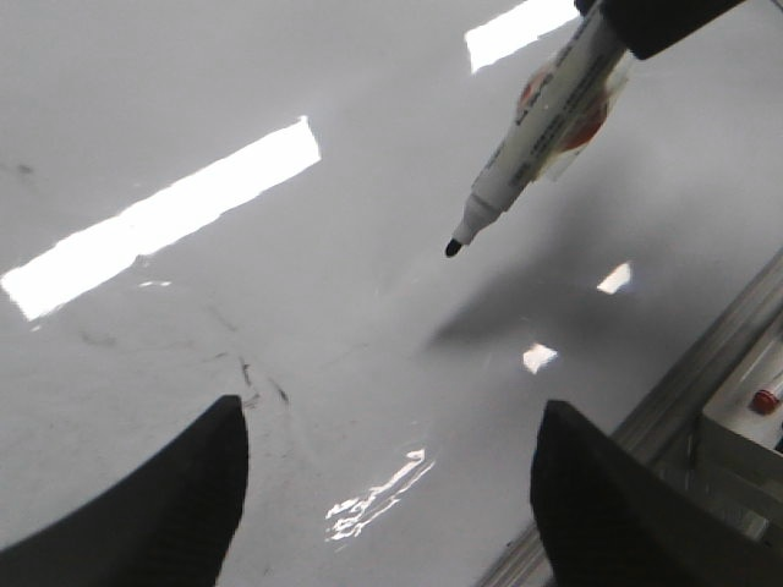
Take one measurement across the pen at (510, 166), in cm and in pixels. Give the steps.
Physical size ≈ 8.8 cm
Opposite edges: (452, 238), (618, 37)
Size in pixels = √((618 - 452)² + (238 - 37)²) = 261 px
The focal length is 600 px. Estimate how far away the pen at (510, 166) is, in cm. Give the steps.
Distance from the camera = focal length · physical size / size in pixels = 600 · 8.8 / 261 = 20.2 cm
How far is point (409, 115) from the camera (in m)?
0.28
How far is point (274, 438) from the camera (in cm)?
21.2
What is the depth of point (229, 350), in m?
0.22
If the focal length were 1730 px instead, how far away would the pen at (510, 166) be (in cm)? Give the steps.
Distance from the camera = focal length · physical size / size in pixels = 1730 · 8.8 / 261 = 58.3 cm
